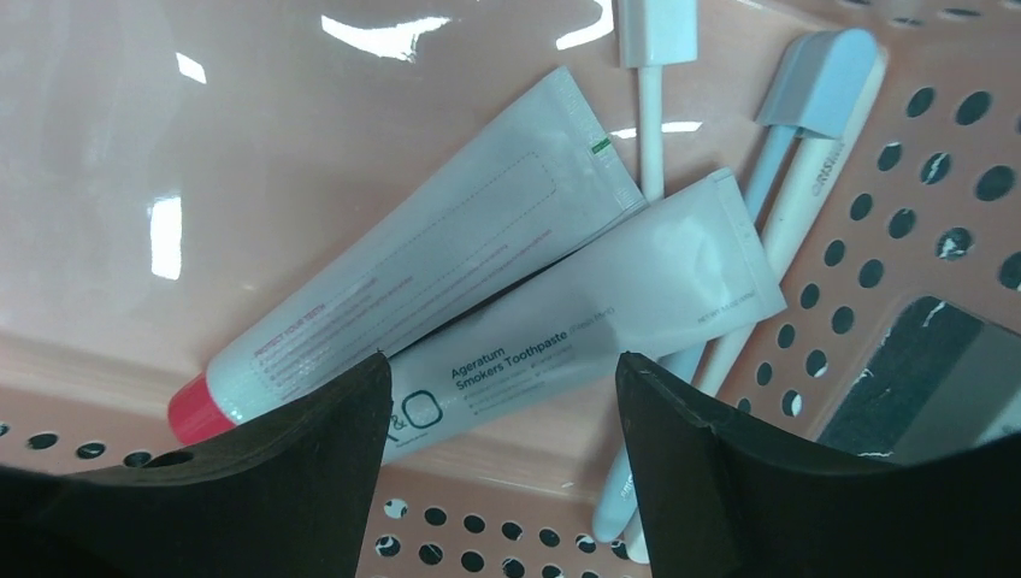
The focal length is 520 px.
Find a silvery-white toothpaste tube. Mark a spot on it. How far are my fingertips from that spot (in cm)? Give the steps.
Where the fingertips would meet: at (483, 356), depth ≈ 14.9 cm
Silvery-white toothpaste tube: at (533, 189), depth ≈ 15.7 cm
Forward = object depth - fingertip depth = 15.7 - 14.9 = 0.8 cm
Right of the fingertips ≈ 1.5 cm
Down from the fingertips ≈ -4.9 cm
Total distance = √(forward² + right² + down²) = √(0.8² + 1.5² + (-4.9)²) = 5.2 cm
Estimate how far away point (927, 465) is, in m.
0.043
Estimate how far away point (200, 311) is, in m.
0.175
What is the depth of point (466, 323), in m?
0.162
